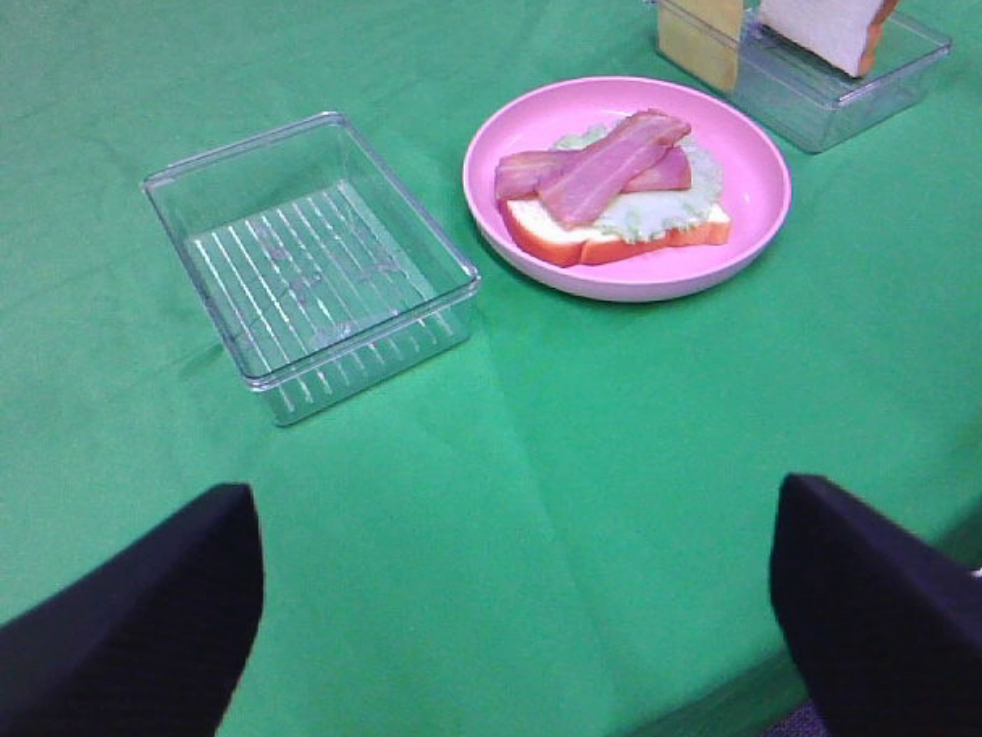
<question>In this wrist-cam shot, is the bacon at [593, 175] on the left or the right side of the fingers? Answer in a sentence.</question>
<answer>For alignment with the bacon at [593, 175], the direction of travel is right.</answer>
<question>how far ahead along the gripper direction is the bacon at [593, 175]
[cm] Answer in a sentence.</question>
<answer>The bacon at [593, 175] lies ahead of the gripper tips, along the gripper axis, by 41.2 centimetres.</answer>
